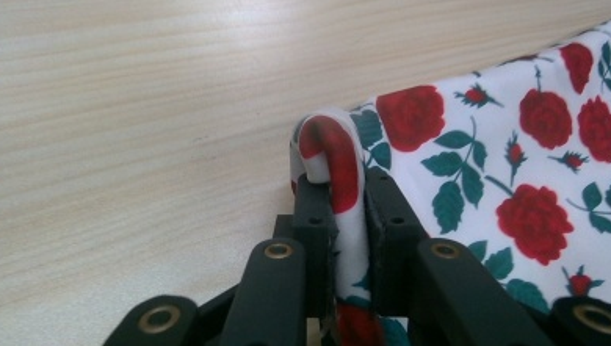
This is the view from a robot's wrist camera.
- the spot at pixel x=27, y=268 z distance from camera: 11 cm
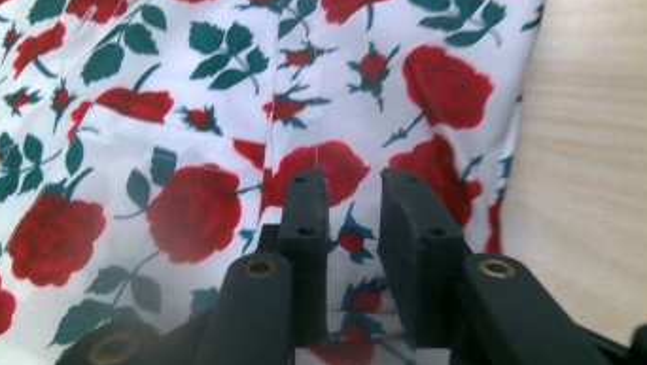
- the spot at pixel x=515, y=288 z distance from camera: 6 cm
